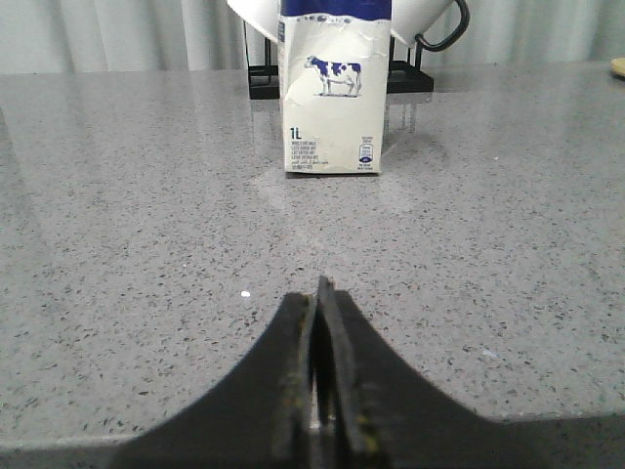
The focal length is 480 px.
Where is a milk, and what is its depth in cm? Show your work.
Pixel: (333, 41)
Opposite edges: (280, 86), (385, 86)
Size in pixels = 385 - 280 = 105 px
Actual size ≈ 7.1 cm
Depth = focal length × actual size / size in pixels = 480 × 7.1 / 105 = 32.5 cm
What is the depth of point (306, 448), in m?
0.071
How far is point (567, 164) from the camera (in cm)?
38.0
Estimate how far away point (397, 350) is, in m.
0.201
